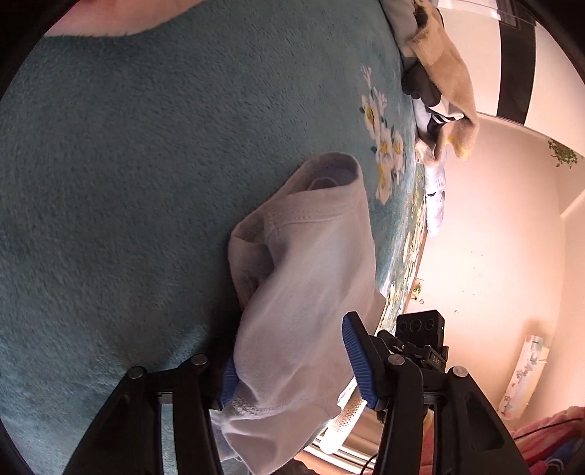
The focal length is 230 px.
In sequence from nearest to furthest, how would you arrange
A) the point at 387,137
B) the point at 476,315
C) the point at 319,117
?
the point at 319,117 → the point at 387,137 → the point at 476,315

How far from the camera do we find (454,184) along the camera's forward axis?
6.170ft

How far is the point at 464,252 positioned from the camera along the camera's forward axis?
6.107ft

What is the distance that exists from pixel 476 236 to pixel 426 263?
65.6cm

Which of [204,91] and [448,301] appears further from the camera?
[448,301]

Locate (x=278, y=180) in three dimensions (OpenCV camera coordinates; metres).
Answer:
(-0.008, -0.036, 0.108)

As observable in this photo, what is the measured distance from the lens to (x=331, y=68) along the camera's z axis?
0.381 ft

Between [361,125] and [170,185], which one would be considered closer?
[170,185]

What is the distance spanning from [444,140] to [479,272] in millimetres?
2121

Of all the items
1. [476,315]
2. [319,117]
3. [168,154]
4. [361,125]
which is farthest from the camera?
[476,315]

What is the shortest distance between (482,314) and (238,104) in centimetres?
279.7

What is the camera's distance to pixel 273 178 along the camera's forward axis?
0.105m

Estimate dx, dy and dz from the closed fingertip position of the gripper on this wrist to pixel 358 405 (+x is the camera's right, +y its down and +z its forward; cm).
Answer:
(19.2, 42.4, 41.6)

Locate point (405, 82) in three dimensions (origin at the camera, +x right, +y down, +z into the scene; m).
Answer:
(0.202, -0.312, 0.283)

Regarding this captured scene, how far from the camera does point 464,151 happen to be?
0.431 m

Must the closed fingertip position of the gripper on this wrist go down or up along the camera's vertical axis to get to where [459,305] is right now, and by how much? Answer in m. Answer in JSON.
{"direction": "down", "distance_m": 0.522}

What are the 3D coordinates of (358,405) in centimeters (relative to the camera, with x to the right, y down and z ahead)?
(19.4, 46.0, 54.7)

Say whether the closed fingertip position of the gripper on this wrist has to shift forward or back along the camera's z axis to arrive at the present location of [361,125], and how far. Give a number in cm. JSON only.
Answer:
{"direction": "forward", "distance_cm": 4.5}

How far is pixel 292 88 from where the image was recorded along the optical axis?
95 mm

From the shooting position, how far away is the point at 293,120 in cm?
10.3

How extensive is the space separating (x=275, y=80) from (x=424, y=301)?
2523mm

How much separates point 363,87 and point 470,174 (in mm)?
2533

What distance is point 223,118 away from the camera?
0.237 feet

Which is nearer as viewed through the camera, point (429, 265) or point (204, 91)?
point (204, 91)

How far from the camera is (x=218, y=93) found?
6.6 centimetres

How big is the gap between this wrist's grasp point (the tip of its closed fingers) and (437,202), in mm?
1001
